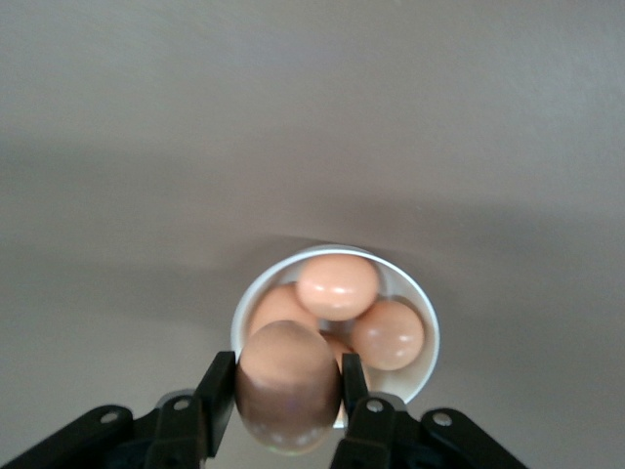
3D distance between the spot at pixel 2,268 and the egg @ 289,385 (mm): 244
the egg @ 289,385 distance from viewpoint (mm): 136
lens-to-spot at pixel 2,268 distance (mm): 260
distance from camera to the spot at pixel 420,379 (mm): 228
camera-to-spot at pixel 381,311 distance (mm): 226
